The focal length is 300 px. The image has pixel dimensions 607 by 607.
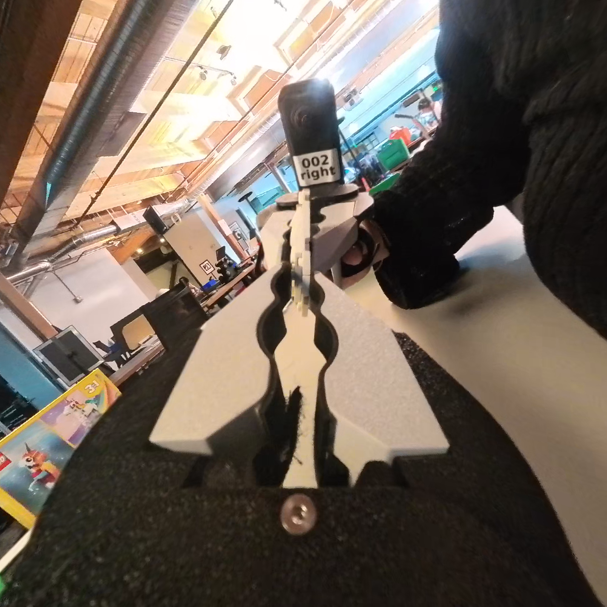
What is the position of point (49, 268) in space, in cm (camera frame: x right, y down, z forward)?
(-416.8, -56.8, 487.2)

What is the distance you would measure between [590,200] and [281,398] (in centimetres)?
30.4

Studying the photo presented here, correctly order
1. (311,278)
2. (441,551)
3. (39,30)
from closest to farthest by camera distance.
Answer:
(441,551), (311,278), (39,30)

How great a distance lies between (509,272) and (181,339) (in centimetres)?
236.1

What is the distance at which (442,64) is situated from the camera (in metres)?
0.272

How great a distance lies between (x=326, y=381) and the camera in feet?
0.257

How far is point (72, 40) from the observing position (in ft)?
9.348

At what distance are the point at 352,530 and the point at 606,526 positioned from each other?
141mm

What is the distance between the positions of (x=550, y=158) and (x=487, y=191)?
6.30 inches

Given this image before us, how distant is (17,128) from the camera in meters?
2.608

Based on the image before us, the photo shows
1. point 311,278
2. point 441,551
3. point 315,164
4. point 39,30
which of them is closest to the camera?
point 441,551

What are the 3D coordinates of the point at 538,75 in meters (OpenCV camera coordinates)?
(0.128, -0.124, 0.170)

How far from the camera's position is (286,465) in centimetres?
24.6

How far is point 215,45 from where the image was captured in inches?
142.57

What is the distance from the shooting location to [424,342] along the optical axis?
0.943 feet

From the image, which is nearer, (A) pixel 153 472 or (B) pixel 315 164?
(A) pixel 153 472

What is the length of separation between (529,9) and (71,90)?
466.1cm

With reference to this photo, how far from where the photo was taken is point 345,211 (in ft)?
0.709

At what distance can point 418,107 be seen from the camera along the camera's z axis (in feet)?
15.720

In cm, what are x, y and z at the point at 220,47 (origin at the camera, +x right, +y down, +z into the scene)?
(-102.1, -314.5, 371.4)

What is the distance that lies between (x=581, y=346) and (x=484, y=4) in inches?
8.54

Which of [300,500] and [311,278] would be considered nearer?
[300,500]

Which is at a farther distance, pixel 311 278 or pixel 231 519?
pixel 311 278
